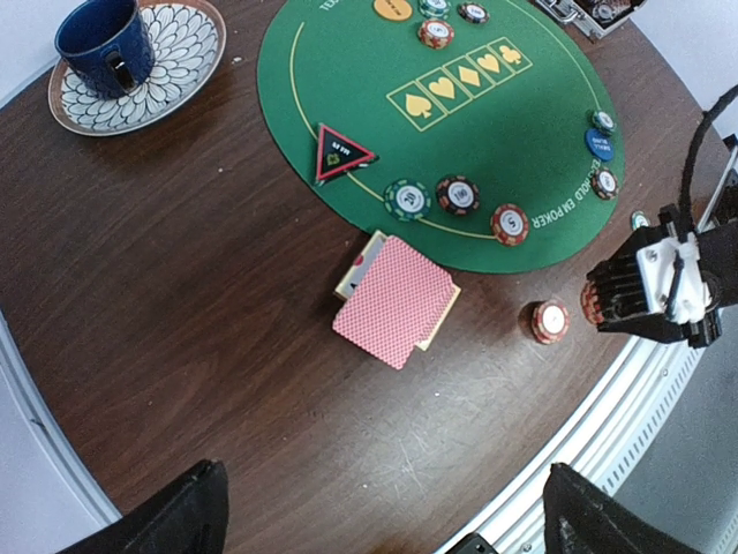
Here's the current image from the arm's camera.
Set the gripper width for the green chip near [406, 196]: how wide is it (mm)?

Something like 44 mm.

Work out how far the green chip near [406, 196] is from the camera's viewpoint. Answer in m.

Estimated at 0.356 m.

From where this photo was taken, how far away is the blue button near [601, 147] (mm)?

Approximately 431 mm.

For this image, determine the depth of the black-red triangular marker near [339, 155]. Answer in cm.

Estimated at 34.6 cm.

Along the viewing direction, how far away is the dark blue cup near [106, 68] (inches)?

Roughly 10.2 in from the viewpoint.

